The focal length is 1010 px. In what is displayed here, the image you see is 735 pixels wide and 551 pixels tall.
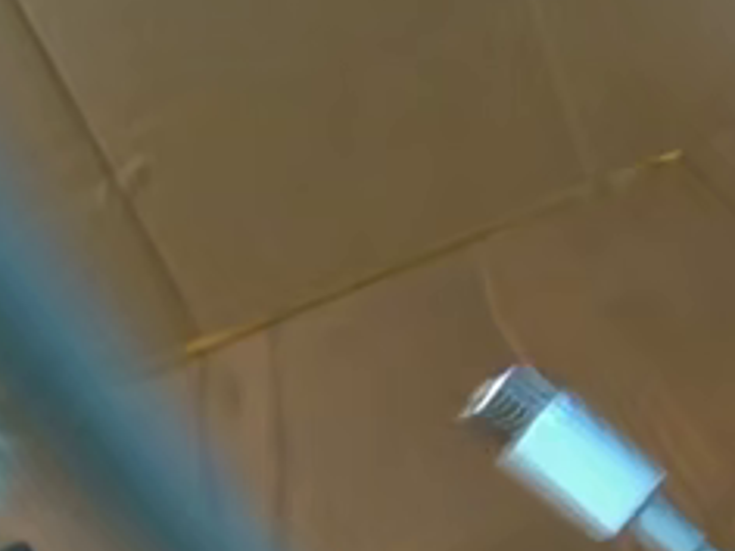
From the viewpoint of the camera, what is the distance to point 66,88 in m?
0.843

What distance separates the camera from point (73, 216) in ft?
2.931

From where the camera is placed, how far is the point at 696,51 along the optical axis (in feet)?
2.880

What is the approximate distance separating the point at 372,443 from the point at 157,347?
305 mm

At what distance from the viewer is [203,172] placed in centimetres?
88.7

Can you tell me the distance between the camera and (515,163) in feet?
2.992

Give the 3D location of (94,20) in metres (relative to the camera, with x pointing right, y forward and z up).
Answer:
(-0.221, 0.820, 0.207)

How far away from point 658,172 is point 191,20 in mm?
430

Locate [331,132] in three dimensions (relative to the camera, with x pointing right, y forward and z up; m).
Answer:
(-0.031, 0.882, 0.125)

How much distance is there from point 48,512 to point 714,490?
52.4cm

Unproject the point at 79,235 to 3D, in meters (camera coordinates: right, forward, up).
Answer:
(-0.256, 0.901, 0.036)

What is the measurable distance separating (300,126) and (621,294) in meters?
0.308

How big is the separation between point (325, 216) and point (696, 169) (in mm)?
332

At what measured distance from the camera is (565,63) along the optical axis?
87.4 cm

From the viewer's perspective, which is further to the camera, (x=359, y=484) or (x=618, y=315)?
(x=618, y=315)

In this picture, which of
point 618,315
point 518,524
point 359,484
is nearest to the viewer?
point 518,524

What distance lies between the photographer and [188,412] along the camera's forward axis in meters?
0.871

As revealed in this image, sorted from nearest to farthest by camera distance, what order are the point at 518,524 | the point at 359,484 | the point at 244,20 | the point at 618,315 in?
the point at 518,524 < the point at 359,484 < the point at 618,315 < the point at 244,20

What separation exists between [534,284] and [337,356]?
0.174 meters

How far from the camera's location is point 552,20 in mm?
856

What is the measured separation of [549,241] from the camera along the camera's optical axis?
88.2 cm

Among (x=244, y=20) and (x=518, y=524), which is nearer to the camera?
(x=518, y=524)
